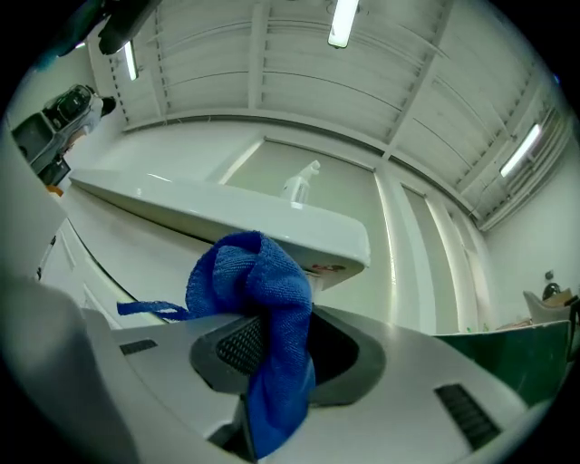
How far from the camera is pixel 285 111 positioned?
1552mm

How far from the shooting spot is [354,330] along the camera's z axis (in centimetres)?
5.9

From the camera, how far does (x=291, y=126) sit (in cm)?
174.5

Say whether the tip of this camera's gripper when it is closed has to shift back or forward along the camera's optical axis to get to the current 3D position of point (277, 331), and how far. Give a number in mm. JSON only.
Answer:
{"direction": "back", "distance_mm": 26}

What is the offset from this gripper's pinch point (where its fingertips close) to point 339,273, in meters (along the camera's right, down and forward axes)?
(0.058, -0.016, 0.026)

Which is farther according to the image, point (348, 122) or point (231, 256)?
point (348, 122)

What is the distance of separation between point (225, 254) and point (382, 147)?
2.40 metres

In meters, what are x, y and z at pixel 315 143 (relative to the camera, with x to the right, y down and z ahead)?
(0.368, -1.306, 1.684)

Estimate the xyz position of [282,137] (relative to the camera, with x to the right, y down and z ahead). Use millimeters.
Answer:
(-102, -1405, 1681)

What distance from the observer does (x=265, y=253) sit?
79 mm

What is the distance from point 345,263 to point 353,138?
88.48 inches

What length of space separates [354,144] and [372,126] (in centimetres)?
36.9

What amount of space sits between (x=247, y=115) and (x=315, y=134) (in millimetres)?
1087

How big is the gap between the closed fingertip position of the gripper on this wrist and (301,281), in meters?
0.04

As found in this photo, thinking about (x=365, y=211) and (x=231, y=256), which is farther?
(x=365, y=211)

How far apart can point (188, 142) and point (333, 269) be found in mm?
1975

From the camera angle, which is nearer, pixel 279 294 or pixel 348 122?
pixel 279 294

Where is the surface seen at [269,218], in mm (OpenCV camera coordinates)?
(-17, -15, 114)

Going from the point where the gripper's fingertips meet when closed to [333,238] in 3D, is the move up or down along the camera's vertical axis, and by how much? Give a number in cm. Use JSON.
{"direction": "up", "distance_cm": 5.1}

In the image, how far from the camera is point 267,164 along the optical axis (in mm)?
1335

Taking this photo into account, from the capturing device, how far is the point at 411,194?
1654 millimetres

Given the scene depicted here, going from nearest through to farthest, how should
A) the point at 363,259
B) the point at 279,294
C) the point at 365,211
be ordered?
the point at 279,294 → the point at 363,259 → the point at 365,211

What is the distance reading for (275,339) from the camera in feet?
0.27

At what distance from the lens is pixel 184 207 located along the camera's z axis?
108 mm

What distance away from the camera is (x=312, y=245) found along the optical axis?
0.11m

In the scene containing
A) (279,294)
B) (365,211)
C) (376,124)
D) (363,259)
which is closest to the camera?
(279,294)

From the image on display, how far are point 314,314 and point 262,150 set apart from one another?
180.2 cm
